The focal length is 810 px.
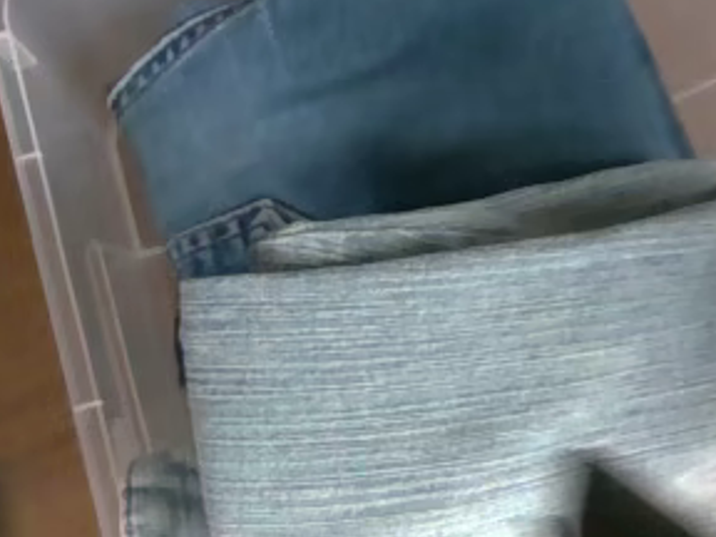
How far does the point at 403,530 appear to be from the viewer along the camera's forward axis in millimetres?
237

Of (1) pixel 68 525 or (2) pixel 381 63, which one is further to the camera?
(1) pixel 68 525

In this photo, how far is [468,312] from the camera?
0.754ft

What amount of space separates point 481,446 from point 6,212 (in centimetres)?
26.3

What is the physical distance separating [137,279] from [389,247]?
0.534 feet

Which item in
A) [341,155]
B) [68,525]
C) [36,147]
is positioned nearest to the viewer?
[36,147]

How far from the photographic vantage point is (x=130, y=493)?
0.24 m

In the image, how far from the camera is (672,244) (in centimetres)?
24.4

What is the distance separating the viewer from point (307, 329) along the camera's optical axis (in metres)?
0.23

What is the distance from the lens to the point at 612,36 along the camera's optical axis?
11.65 inches

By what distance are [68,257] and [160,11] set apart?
0.11m

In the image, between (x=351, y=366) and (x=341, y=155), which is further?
(x=341, y=155)

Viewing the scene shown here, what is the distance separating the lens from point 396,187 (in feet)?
0.90

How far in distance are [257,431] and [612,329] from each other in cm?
10.6

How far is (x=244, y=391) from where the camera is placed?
23.2 cm

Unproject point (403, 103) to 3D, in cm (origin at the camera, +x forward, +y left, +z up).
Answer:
(27.7, -1.5, 5.7)

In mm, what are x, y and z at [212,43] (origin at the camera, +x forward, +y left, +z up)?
(268, 50, 77)

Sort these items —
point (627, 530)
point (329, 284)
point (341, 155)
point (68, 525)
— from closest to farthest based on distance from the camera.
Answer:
point (627, 530) < point (329, 284) < point (341, 155) < point (68, 525)

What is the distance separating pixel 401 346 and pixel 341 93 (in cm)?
9.4

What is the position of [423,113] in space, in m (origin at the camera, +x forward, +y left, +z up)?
(0.278, -0.022, 0.054)

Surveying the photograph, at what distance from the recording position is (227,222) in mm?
274

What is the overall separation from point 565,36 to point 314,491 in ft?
0.59

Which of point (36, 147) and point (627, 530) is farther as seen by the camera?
point (36, 147)
